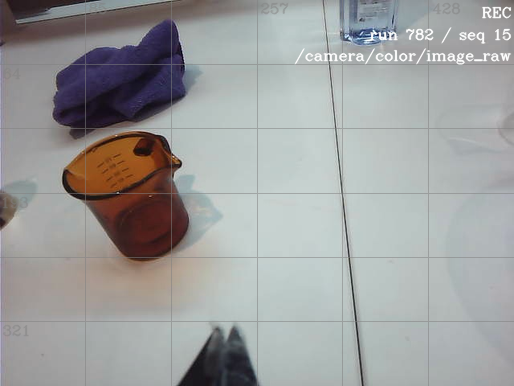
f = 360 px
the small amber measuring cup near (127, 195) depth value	19.3 cm
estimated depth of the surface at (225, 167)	29.0 cm
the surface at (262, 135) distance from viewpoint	31.2 cm
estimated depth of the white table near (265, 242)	22.9 cm
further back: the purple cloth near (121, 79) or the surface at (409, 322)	the purple cloth near (121, 79)
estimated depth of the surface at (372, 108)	31.6 cm
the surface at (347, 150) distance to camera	28.1 cm
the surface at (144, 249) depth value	22.5 cm
